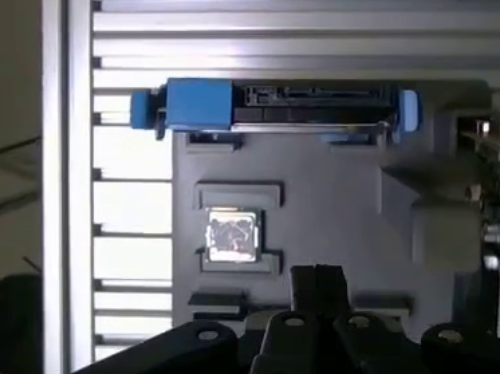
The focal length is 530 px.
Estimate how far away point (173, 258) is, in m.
0.366
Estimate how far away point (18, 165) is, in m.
1.200
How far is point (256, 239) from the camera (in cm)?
35.3
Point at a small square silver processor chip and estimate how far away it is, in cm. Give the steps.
Position in the image: (232, 228)
Edges: (205, 235), (259, 235)
Apparent size = 259 − 205 = 54 px
True size ≈ 3.6 cm
Distance from the camera = focal length × true size / apparent size = 530 × 3.6 / 54 = 35.3 cm
